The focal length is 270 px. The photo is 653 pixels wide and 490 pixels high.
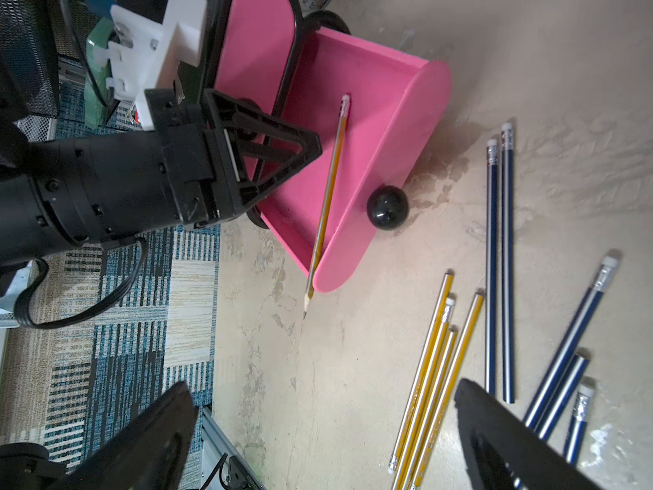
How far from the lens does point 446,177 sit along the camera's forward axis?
0.250 m

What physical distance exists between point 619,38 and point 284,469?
0.561 meters

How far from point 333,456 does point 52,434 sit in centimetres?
63.1

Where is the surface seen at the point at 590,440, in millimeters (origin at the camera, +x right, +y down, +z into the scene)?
(160, 111, 169)

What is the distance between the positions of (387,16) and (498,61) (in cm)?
16.3

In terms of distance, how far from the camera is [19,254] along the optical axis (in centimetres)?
13.8

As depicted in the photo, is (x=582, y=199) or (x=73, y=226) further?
(x=582, y=199)

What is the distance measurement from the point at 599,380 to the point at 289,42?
1.033 feet

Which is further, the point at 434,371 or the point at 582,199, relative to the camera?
the point at 434,371

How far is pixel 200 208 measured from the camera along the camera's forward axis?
5.87 inches

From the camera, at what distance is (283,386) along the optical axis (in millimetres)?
440

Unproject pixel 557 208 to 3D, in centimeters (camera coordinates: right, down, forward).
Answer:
(15.7, -2.3, 18.8)

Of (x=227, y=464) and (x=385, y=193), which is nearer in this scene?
(x=385, y=193)

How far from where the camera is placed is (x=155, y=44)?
6.58 inches

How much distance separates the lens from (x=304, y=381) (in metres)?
0.398

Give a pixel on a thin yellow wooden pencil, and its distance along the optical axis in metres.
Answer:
(329, 191), 0.254 metres

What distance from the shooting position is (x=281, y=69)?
0.789 feet

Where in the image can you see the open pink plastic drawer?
(403, 126)

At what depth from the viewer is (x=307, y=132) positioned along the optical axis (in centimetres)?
20.3
